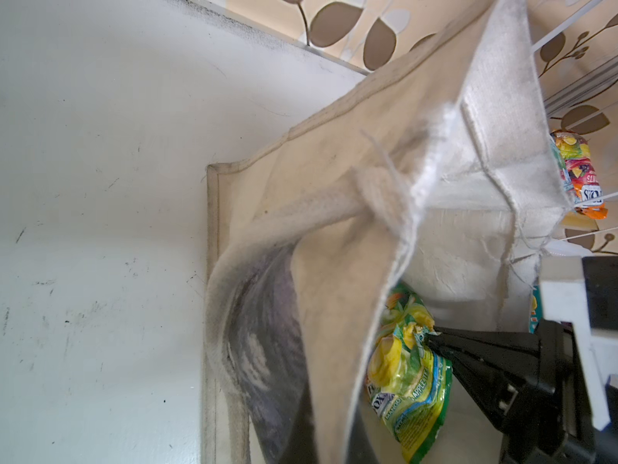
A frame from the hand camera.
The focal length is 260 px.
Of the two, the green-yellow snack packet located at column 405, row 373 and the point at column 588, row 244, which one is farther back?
The point at column 588, row 244 is the more distant one.
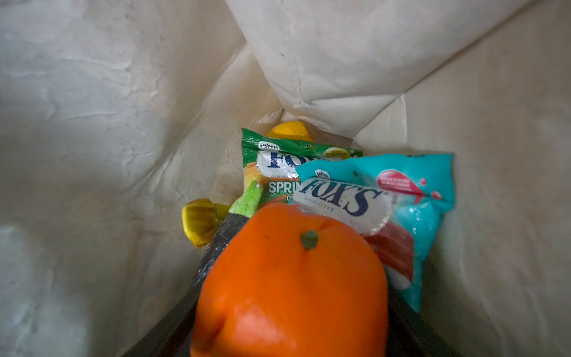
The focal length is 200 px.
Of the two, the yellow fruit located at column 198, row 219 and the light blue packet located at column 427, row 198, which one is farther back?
The yellow fruit is the more distant one.
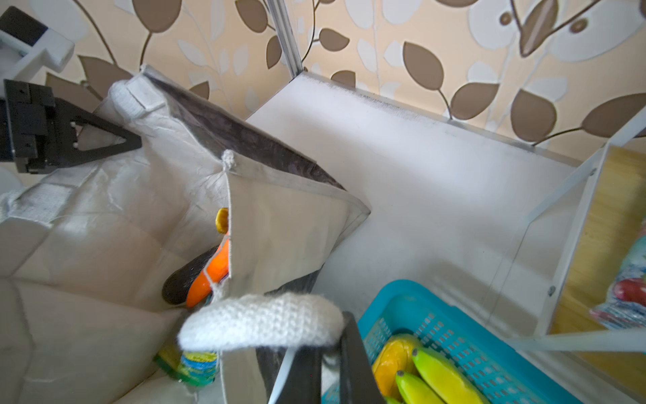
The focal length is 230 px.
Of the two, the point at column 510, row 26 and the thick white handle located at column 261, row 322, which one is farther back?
The point at column 510, row 26 is the more distant one.
